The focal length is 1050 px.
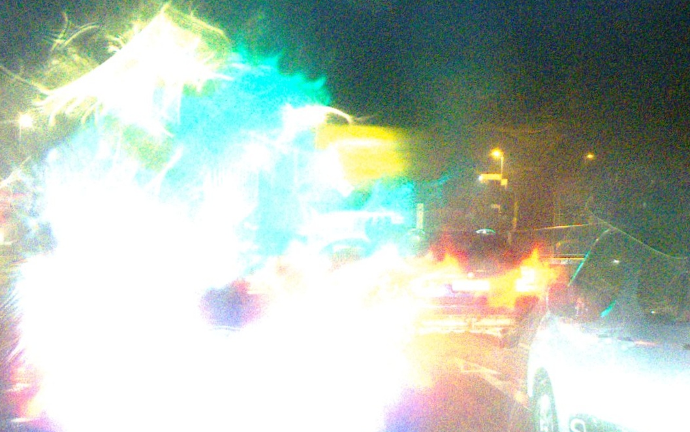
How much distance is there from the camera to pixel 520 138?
4738cm

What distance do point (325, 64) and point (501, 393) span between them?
38.0 meters

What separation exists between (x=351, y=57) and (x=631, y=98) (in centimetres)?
1504

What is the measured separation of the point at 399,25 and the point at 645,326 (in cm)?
4344

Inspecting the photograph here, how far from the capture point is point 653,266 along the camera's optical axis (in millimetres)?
5750

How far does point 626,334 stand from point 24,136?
9.44 metres

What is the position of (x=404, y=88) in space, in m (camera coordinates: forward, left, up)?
(48.51, -2.71, 5.55)

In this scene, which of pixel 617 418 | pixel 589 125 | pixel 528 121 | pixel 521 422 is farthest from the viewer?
pixel 528 121

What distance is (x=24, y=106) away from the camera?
13.4m

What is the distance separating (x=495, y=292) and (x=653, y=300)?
9695mm

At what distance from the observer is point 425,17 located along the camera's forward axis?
4792 centimetres

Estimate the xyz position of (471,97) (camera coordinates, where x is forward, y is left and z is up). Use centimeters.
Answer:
(4822, -573, 510)

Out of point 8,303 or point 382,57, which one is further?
point 382,57

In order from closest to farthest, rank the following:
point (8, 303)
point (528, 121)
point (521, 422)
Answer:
point (521, 422) < point (8, 303) < point (528, 121)

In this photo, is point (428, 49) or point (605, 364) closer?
point (605, 364)

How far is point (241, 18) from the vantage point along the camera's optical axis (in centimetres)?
510

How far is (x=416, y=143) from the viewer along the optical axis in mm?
48772

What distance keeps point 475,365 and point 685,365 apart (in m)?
10.0

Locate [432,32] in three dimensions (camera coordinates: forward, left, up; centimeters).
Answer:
(4808, -392, 789)

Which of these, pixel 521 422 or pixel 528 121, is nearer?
pixel 521 422

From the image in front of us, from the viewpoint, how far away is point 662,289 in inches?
222

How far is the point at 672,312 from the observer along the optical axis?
210 inches

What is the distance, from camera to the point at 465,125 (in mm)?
48366
